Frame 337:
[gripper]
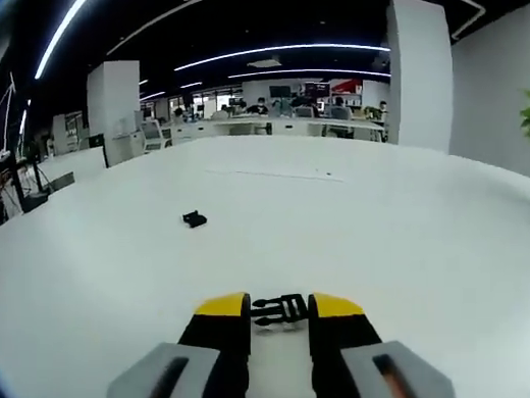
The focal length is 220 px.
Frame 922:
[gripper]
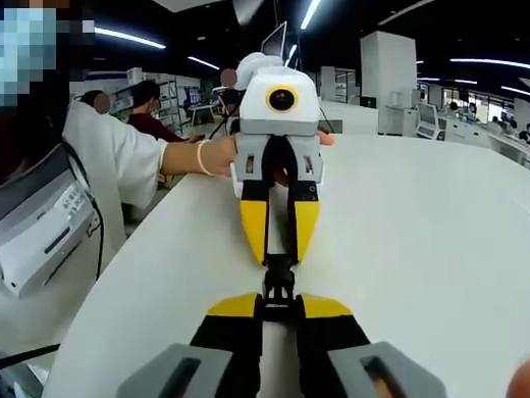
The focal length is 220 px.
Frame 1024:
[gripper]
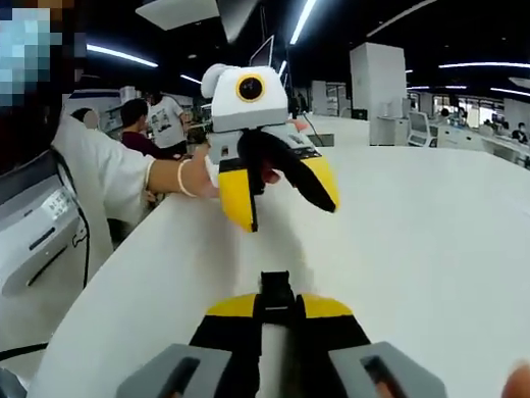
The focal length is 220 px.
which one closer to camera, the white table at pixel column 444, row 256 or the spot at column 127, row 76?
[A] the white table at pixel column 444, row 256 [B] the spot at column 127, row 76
A
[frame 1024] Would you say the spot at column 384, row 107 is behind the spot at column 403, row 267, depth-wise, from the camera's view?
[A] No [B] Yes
B
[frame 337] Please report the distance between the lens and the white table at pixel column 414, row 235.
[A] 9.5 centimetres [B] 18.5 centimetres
B
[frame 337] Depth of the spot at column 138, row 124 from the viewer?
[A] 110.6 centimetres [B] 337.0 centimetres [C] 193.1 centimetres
B
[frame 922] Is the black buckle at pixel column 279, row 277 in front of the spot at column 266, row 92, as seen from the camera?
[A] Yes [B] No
A
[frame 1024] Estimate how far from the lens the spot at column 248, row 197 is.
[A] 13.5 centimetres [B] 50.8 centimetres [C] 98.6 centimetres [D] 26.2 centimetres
A
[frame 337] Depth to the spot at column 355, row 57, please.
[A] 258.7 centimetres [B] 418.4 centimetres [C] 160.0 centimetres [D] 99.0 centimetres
B
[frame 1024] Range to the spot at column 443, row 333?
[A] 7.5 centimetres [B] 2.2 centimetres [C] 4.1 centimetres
A
